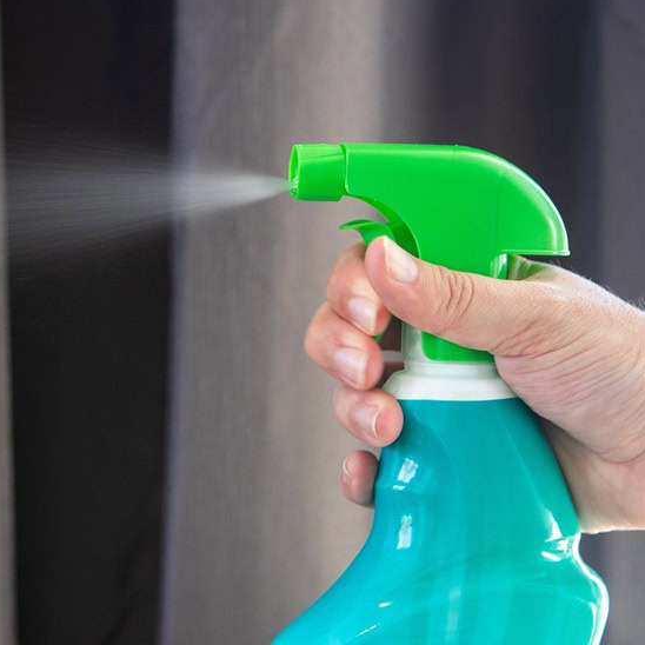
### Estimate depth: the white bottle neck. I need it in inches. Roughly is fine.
19 inches

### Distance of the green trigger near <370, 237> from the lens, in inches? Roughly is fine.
19 inches

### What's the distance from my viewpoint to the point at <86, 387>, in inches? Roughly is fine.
26 inches

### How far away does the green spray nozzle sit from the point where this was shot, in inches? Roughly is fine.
18 inches

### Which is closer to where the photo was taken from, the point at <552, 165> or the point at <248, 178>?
The point at <248, 178>

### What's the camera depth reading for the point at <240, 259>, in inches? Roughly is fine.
24 inches

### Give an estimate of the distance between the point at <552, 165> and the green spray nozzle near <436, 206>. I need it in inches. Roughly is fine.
10 inches

